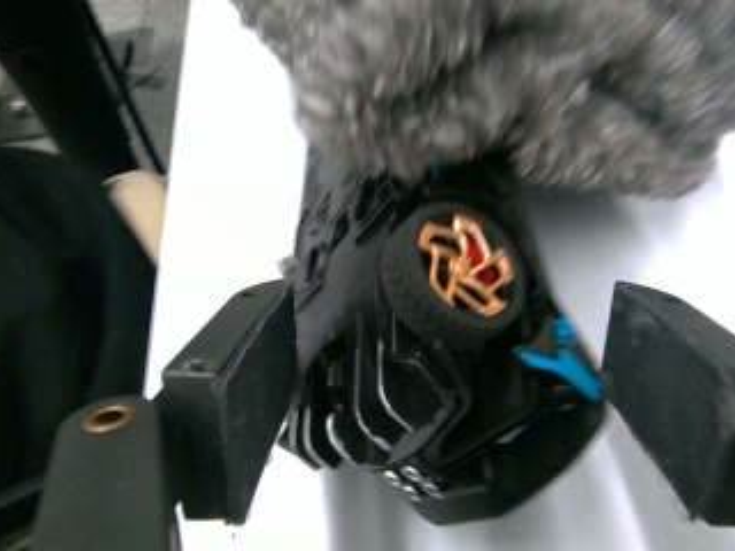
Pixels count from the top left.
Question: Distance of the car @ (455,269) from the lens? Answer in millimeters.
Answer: 75 millimeters.

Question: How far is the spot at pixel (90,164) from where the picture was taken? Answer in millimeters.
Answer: 455 millimeters.

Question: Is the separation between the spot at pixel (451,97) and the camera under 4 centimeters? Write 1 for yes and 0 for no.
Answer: 0

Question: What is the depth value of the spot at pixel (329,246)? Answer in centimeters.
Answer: 10.1 centimeters.

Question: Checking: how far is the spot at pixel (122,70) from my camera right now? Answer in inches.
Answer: 48.3 inches.

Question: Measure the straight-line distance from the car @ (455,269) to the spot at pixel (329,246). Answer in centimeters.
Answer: 3.4 centimeters.

